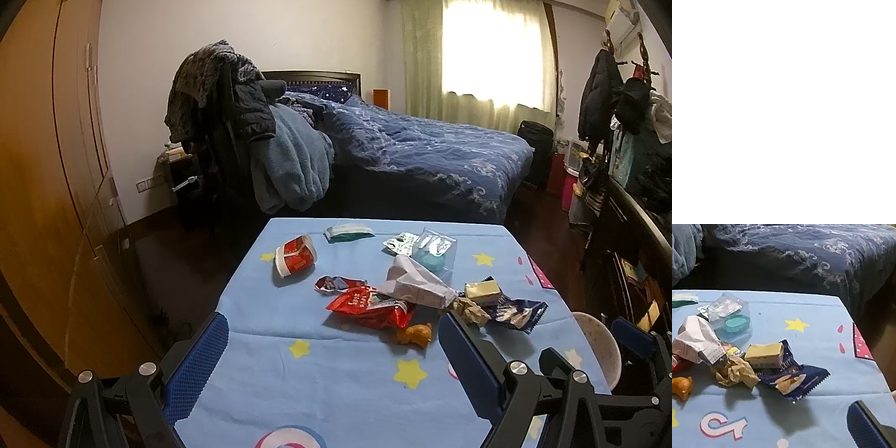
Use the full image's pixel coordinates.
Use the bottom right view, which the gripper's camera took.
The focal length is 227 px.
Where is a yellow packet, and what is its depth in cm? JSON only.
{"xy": [764, 353], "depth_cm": 31.3}
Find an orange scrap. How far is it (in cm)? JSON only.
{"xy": [679, 387], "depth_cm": 26.9}
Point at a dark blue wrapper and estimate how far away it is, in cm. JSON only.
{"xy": [793, 382], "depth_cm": 25.3}
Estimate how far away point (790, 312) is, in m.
0.467
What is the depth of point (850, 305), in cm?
75.6
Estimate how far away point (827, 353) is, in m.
0.359
